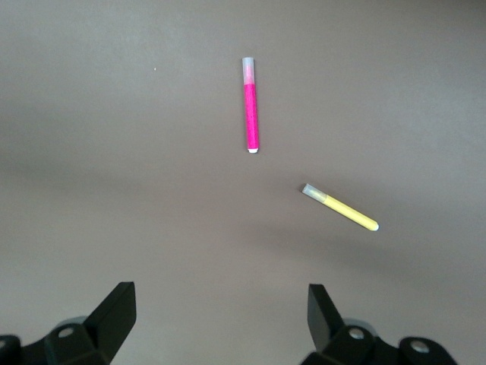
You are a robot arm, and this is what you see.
<question>If the photo were rotated 90 degrees clockwise, which would be further left: the magenta pen at column 248, row 68 or the yellow pen at column 309, row 190?</question>
<answer>the yellow pen</answer>
<question>If the gripper moved right, as seen from its wrist camera, would that carry it toward the yellow pen at column 309, row 190?</question>
<answer>yes</answer>
